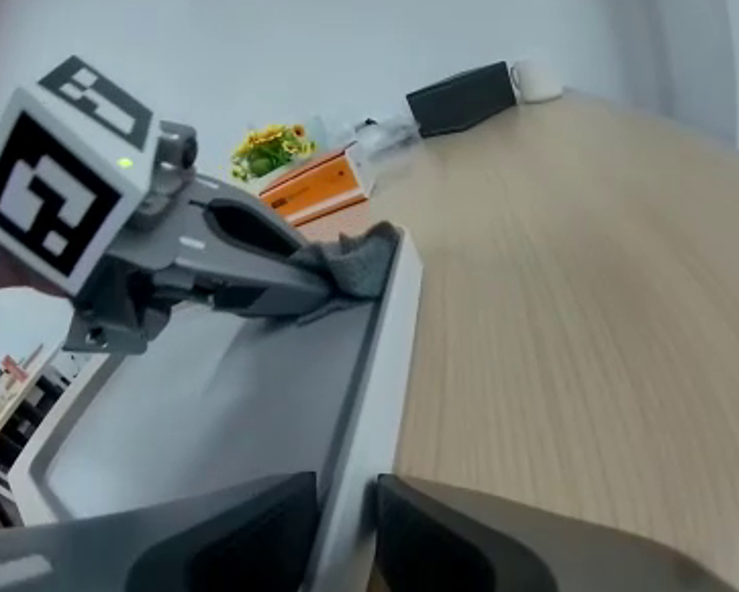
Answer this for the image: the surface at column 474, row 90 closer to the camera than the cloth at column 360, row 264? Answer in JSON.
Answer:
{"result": false}
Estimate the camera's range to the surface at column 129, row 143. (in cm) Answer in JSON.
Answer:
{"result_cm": 9.9}
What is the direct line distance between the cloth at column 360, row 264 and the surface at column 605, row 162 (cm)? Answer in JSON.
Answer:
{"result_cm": 27.2}
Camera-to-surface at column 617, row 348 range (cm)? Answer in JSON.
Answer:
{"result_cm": 11.7}
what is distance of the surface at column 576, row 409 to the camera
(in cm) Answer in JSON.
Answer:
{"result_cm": 10.5}
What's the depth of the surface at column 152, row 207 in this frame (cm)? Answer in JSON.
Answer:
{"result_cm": 12.1}
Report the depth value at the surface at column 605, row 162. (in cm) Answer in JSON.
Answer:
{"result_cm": 25.6}
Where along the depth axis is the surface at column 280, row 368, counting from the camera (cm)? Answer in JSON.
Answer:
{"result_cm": 16.0}
